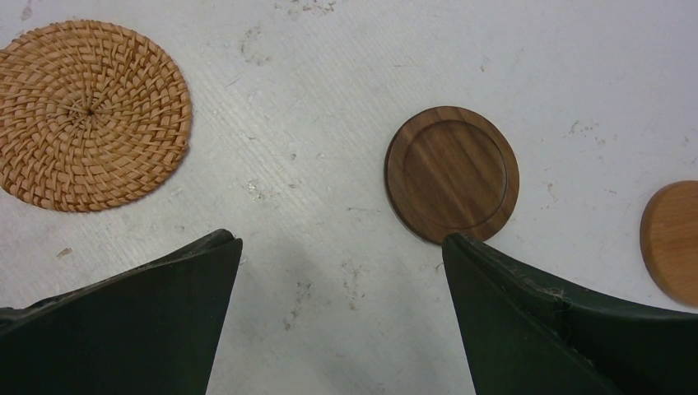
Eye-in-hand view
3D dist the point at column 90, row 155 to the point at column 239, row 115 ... 81 millimeters
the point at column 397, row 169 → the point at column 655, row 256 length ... 192 millimeters
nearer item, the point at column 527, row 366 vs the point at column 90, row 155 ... the point at column 527, row 366
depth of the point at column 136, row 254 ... 190 millimeters
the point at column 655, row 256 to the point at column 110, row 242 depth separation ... 54 millimeters
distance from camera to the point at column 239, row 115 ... 210 millimeters
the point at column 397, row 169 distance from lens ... 217 millimeters
